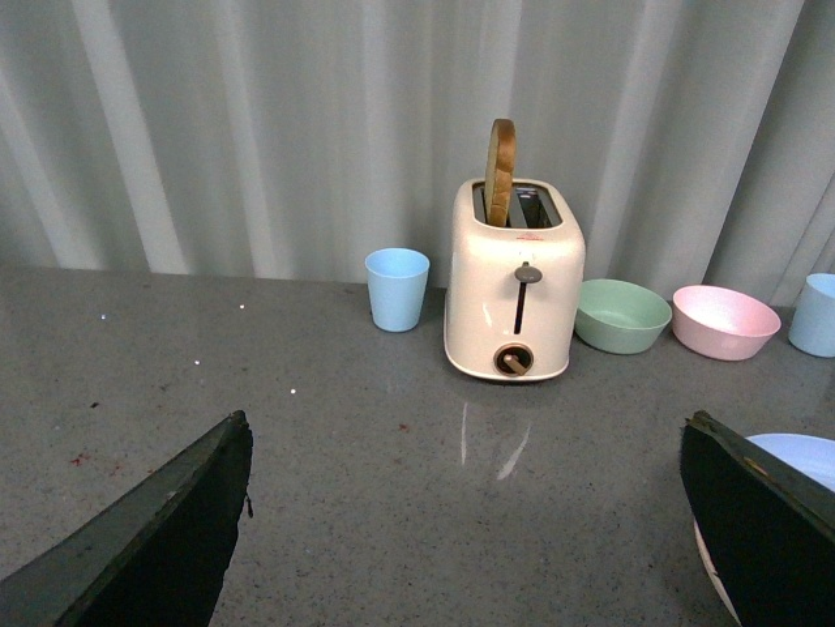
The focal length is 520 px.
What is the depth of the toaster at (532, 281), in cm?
50.4
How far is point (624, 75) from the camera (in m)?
0.582
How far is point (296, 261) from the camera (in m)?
0.759
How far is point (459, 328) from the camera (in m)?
0.540
